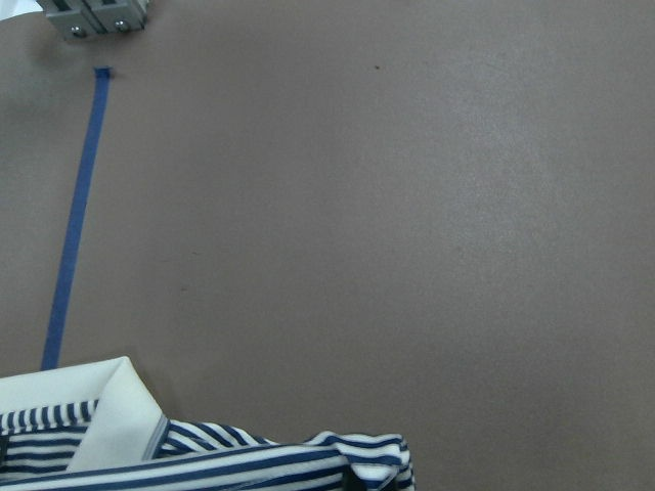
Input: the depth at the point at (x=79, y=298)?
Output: The depth is 269 mm.
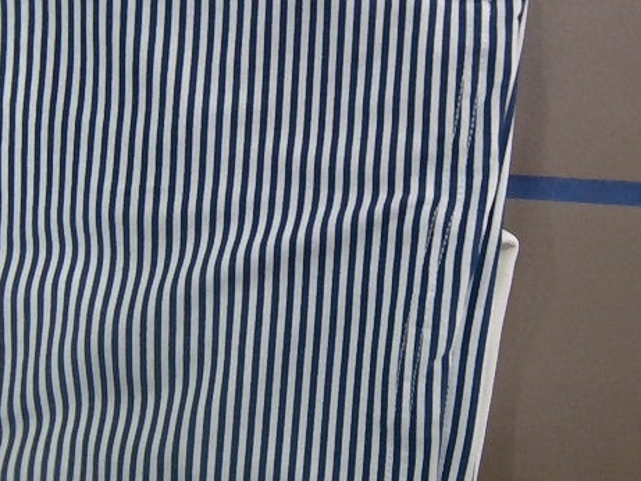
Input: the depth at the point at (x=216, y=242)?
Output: The depth is 282 mm.
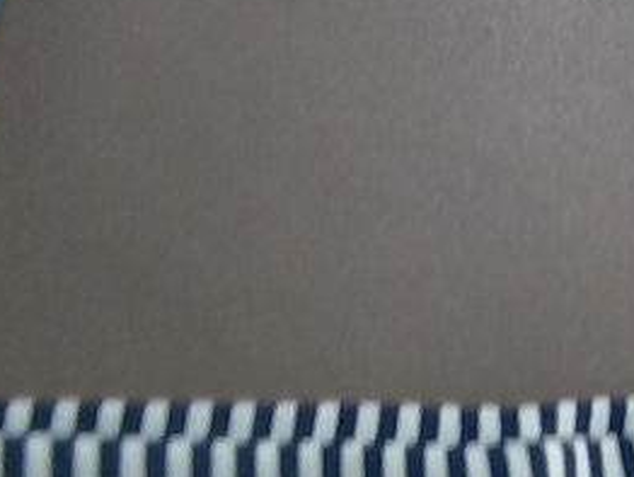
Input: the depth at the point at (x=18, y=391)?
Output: The depth is 163 mm.
